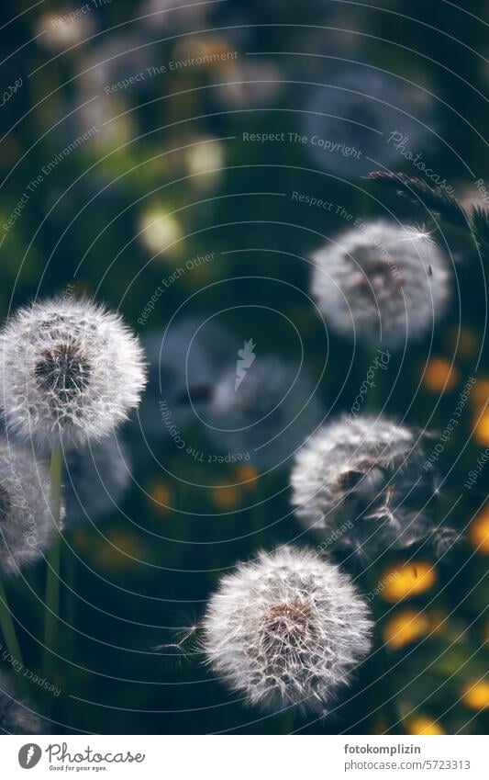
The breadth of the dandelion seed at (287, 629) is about 4.6 cm.
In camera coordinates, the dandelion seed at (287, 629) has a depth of 36.9 cm.
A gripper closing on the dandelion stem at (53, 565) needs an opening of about 0.3 cm.
